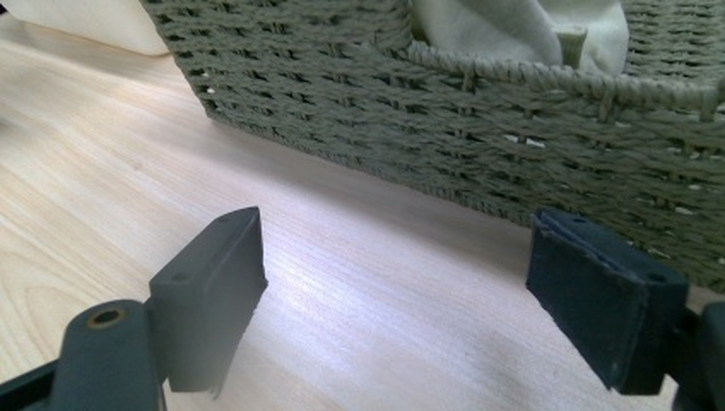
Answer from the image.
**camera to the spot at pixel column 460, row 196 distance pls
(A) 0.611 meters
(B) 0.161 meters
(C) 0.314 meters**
B

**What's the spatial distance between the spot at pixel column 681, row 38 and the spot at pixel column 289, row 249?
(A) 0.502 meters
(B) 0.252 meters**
B

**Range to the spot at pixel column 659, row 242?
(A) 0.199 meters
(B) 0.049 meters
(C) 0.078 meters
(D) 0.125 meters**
D

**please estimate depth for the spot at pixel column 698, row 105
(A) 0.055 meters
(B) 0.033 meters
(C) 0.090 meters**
C

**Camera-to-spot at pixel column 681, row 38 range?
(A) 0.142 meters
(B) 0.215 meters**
B

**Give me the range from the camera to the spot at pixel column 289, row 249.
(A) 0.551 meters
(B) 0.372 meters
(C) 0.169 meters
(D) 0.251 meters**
C

